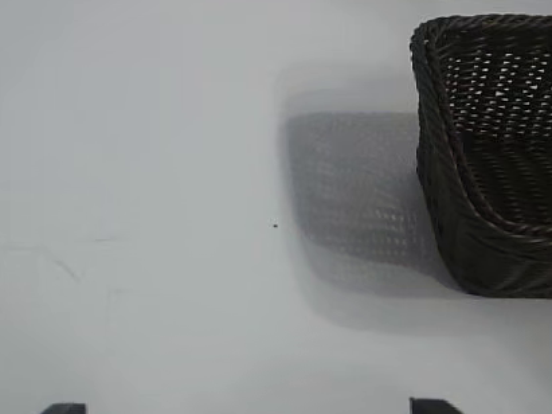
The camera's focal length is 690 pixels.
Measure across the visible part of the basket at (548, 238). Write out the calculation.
True size ~ 18.7 cm
Edges: (542, 16), (542, 297)
Size in the image = 297 - 16 = 281 px
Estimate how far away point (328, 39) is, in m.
0.61
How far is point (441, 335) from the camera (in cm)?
42.7
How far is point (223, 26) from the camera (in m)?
0.61
